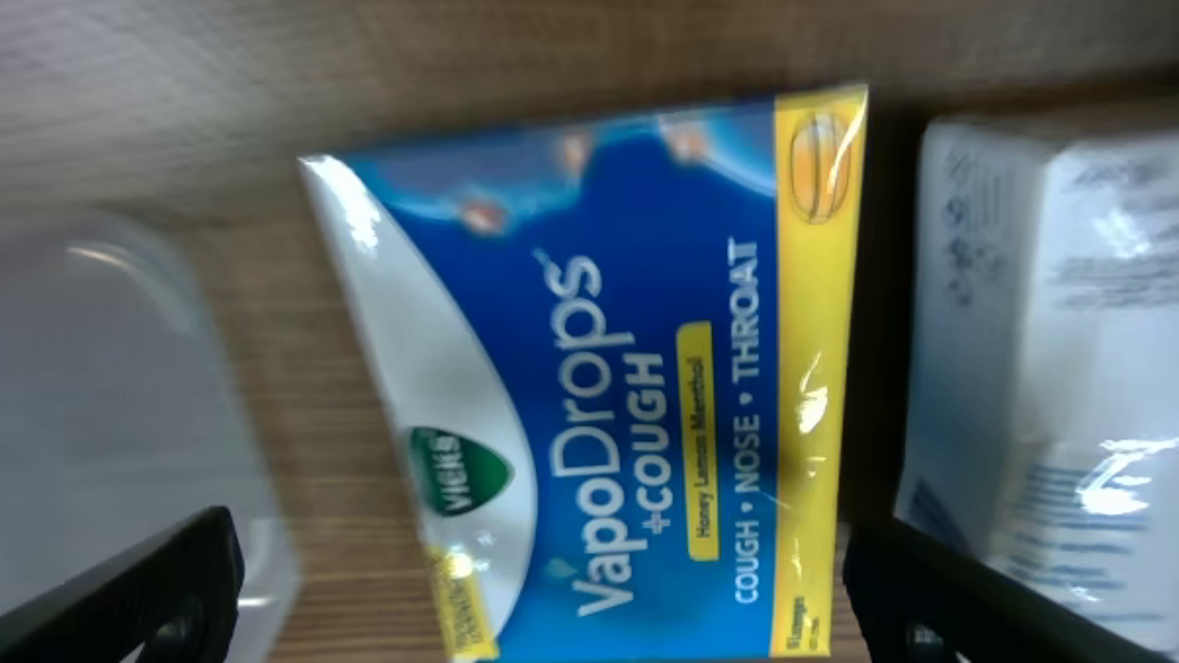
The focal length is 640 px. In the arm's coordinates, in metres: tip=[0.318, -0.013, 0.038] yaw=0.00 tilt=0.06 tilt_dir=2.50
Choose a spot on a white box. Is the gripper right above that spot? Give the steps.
White box: pixel (1054, 351)
Going straight down, the gripper lands at: (564, 464)
Error right in the picture ≈ 0.072 m
Error up in the picture ≈ 0.028 m
Picture right, in the arm's axes = (cos(yaw), sin(yaw)) = (cos(0.00), sin(0.00)) = (1.000, 0.000)
Picture up, in the arm's axes = (-sin(yaw), cos(yaw)) = (0.000, 1.000)
Move = error right · picture right + error up · picture up = 0.072 · (1.000, 0.000) + 0.028 · (0.000, 1.000) = (0.072, 0.028) m
Target = tip + move = (0.318, -0.013) + (0.072, 0.028) = (0.390, 0.015) m
Distance to move = √(0.072² + 0.028²) = 0.077 m
Lined up (within 0.02 m)? 0.077 ≥ 0.02, so no
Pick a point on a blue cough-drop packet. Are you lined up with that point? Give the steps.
Blue cough-drop packet: pixel (605, 390)
Going straight down, the gripper lands at: (564, 464)
Error right in the picture ≈ 0.007 m
Error up in the picture ≈ 0.015 m
Picture right, in the arm's axes = (cos(yaw), sin(yaw)) = (cos(0.00), sin(0.00)) = (1.000, 0.000)
Picture up, in the arm's axes = (-sin(yaw), cos(yaw)) = (0.000, 1.000)
Move = error right · picture right + error up · picture up = 0.007 · (1.000, 0.000) + 0.015 · (0.000, 1.000) = (0.007, 0.015) m
Target = tip + move = (0.318, -0.013) + (0.007, 0.015) = (0.325, 0.002) m
Distance to move = √(0.007² + 0.015²) = 0.017 m
Lined up (within 0.02 m)? 0.017 < 0.02, so yes
